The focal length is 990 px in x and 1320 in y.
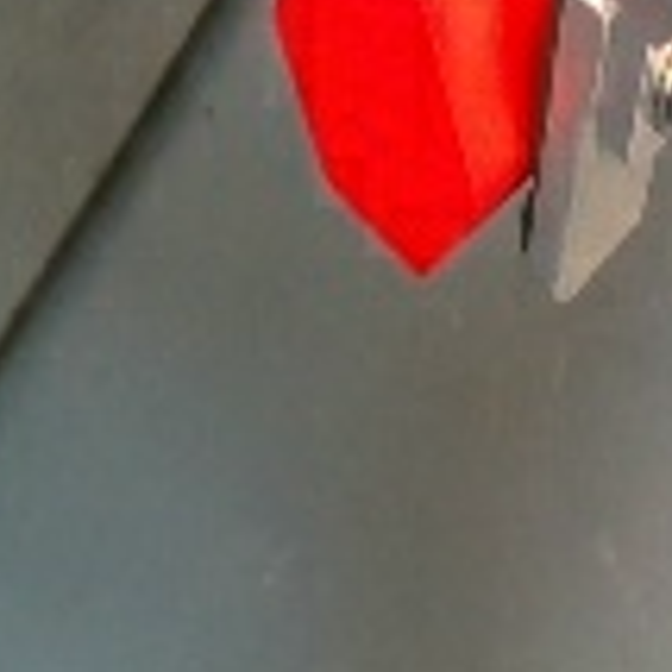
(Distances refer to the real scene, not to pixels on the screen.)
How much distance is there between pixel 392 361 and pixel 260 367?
0.095 ft

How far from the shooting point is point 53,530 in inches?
7.98

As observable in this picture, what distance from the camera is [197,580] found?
0.197 meters

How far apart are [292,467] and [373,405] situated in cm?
2.1

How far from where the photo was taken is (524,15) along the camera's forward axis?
122 millimetres

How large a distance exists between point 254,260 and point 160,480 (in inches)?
1.85

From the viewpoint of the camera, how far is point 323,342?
22.1 cm

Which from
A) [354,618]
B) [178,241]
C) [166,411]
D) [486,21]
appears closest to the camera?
[486,21]

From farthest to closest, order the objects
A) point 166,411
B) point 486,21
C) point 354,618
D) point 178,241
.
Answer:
point 178,241, point 166,411, point 354,618, point 486,21

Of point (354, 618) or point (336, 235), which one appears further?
point (336, 235)

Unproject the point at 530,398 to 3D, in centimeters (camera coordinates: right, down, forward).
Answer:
(4.3, 1.0, 21.3)

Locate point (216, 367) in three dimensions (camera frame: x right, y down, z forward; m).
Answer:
(-0.026, 0.005, 0.219)

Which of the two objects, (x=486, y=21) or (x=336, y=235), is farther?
(x=336, y=235)

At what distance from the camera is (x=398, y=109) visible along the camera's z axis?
0.410 feet

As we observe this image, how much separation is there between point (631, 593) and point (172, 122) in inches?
5.54

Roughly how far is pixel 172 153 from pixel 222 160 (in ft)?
0.042

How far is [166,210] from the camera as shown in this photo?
0.786 feet

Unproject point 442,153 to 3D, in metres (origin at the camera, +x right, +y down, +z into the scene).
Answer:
(0.014, -0.017, 0.123)

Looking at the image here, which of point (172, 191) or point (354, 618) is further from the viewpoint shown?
point (172, 191)

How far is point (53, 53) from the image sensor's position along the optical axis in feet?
0.752

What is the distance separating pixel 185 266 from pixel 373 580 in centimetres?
7.4

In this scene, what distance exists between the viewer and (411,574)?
196 millimetres

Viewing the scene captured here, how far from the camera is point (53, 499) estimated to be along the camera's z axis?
8.10 inches
